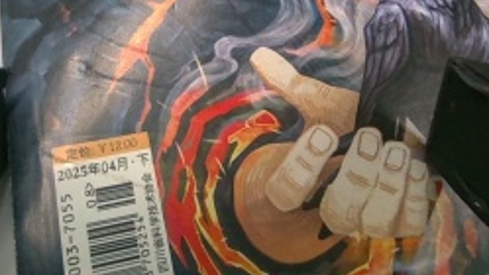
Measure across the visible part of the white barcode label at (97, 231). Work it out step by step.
Actual size ≈ 1.9 cm
Edge pixels: (61, 237), (164, 222)
Size in pixels = √((164 - 61)² + (237 - 222)²) = 104 px
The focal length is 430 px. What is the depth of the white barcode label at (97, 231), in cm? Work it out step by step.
Depth = focal length × actual size / size in pixels = 430 × 1.9 / 104 = 7.9 cm
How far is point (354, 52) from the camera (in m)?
0.095
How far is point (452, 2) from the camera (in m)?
0.102
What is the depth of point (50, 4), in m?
0.094
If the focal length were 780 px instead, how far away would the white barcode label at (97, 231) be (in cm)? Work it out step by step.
Depth = focal length × actual size / size in pixels = 780 × 1.9 / 104 = 14.2 cm
